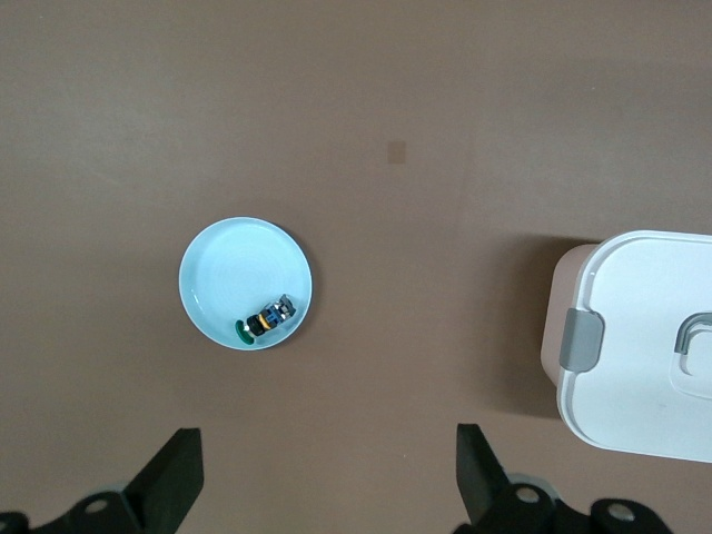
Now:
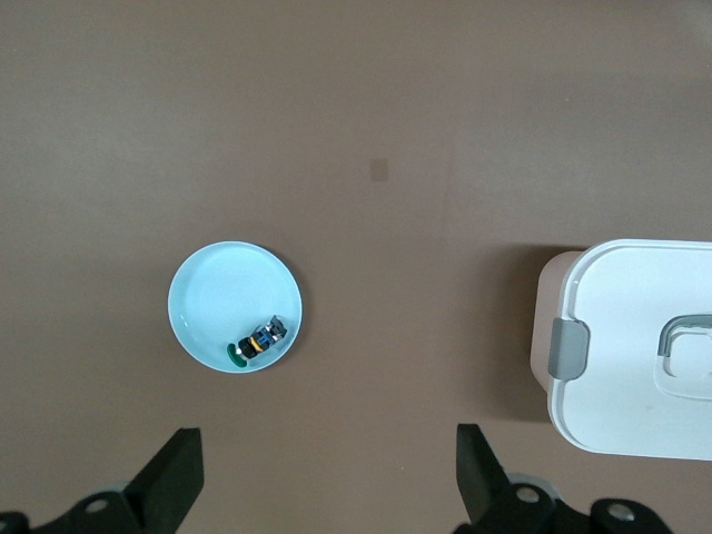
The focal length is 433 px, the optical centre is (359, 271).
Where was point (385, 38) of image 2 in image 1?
[410, 18]
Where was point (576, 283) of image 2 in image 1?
[593, 274]
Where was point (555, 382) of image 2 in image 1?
[566, 373]
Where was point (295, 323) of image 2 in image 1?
[304, 303]
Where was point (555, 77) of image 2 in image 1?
[583, 64]
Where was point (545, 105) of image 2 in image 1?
[571, 93]
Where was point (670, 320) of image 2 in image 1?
[689, 317]
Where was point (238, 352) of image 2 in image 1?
[246, 328]
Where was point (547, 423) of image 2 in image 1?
[554, 417]
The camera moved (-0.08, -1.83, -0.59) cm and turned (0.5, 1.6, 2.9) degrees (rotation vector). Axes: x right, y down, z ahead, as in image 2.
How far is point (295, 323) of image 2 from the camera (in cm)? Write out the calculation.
Same point in image 1: (304, 303)
Lens distortion: small
With the camera's turn undone = (304, 303) rotated by (-0.5, -1.6, -2.9) degrees = (293, 310)
Parallax in y = 310 - 323 = -13 px
Pixels from centre = 310 - 271 = 39 px
Depth = (focal length × move down - pixels from centre × move ahead) / parallax = (433 × (-1.83) - 39 × (-0.59)) / (-13) = (-792.39 - (-23.01)) / (-13) = -769.38 / (-13) = 59.2 cm
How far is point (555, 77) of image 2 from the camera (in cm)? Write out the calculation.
Same point in image 1: (583, 64)
Lens distortion: small
With the camera's turn undone = (583, 64) rotated by (-0.5, -1.6, -2.9) degrees = (557, 61)
Parallax in y = 61 - 77 = -16 px
Pixels from centre = 61 - 271 = -210 px
Depth = (focal length × move down - pixels from centre × move ahead) / parallax = (433 × (-1.83) - (-210) × (-0.59)) / (-16) = (-792.39 - 123.9) / (-16) = -916.29 / (-16) = 57.3 cm
